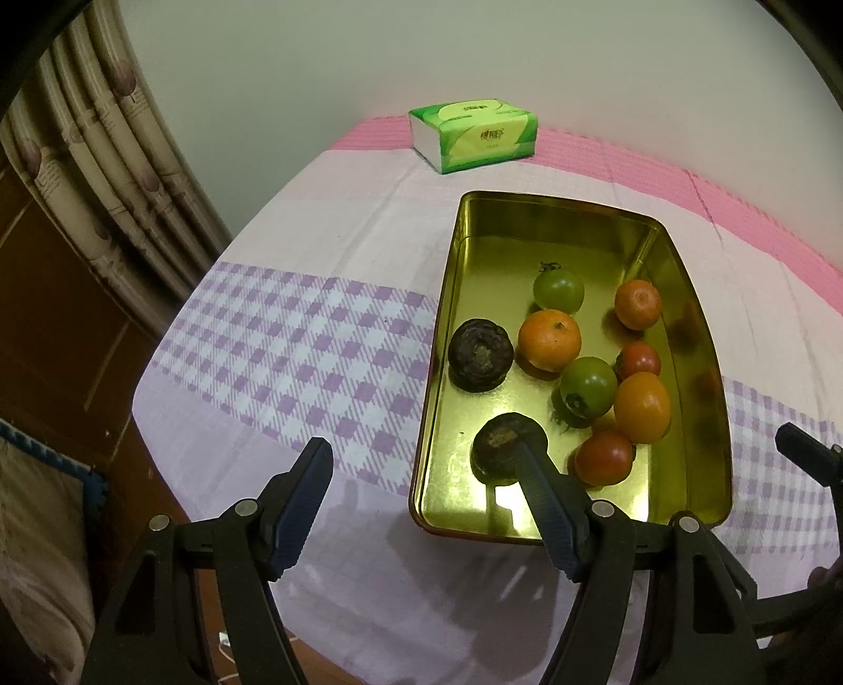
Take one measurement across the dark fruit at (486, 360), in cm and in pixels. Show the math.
Actual size ≈ 3.9 cm
Opposite edges: (450, 340), (507, 372)
Size in the image = √((507 − 450)² + (372 − 340)²) = 65 px
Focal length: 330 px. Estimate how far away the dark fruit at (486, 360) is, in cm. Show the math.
Distance from the camera = focal length × actual size ÷ size in the image = 330 × 3.9 ÷ 65 = 19.8 cm
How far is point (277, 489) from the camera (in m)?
0.081
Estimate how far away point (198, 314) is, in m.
0.268
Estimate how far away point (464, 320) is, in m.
0.226
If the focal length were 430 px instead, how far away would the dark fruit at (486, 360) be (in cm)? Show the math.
Distance from the camera = focal length × actual size ÷ size in the image = 430 × 3.9 ÷ 65 = 25.8 cm
